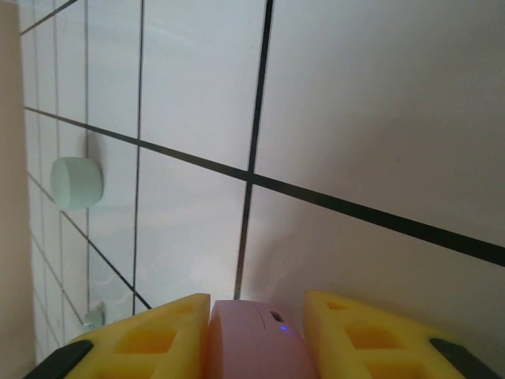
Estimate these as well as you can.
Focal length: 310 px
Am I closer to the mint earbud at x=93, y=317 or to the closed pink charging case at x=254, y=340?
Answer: closed pink charging case
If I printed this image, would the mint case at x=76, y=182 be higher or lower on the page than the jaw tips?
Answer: higher
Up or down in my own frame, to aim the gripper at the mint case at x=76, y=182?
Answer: down
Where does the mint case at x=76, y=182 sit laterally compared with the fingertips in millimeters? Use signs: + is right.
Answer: -129
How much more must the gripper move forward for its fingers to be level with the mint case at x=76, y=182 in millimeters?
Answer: 133
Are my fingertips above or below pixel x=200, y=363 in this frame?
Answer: above
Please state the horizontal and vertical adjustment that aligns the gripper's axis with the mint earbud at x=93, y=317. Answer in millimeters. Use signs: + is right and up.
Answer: -138, -140
